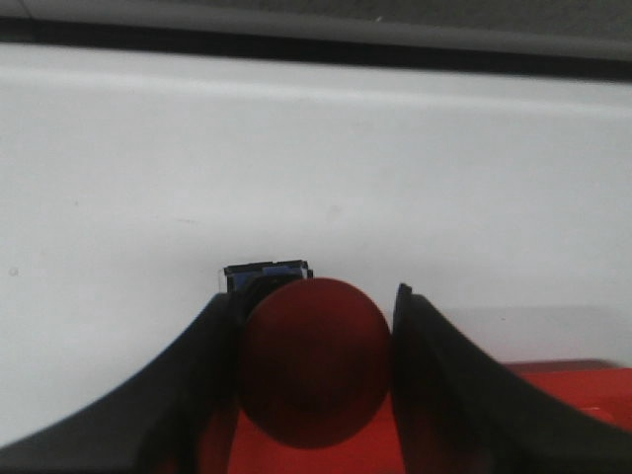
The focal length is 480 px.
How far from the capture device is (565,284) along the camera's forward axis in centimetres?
29.3

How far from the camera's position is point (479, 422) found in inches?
2.74

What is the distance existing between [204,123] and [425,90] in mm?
135

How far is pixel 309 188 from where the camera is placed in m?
0.277

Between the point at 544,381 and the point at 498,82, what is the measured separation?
181 mm

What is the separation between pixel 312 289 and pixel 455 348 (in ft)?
0.112

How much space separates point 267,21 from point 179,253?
12.8 cm

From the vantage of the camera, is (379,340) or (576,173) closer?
(379,340)

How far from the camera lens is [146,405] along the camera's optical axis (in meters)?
0.071

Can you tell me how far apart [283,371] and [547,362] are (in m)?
0.227

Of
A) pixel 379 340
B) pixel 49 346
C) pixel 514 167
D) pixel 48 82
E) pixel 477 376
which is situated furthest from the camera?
pixel 514 167

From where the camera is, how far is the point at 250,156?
0.274m

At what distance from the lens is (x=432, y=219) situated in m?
0.286

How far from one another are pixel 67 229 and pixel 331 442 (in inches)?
7.80

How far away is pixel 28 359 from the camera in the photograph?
23.6cm

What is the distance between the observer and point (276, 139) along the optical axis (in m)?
0.278

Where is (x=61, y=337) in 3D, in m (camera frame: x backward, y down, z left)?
(-0.240, 0.060, 0.125)

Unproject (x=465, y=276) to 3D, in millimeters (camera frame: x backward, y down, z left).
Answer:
(-283, 36, -87)

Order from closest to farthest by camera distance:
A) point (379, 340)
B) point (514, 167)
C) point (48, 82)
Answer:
point (379, 340) < point (48, 82) < point (514, 167)

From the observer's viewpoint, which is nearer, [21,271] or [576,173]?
[21,271]

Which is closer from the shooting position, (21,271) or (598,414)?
(21,271)

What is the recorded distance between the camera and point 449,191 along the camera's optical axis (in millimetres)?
291

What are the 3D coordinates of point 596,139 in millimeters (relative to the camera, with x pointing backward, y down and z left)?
(-317, -49, -182)
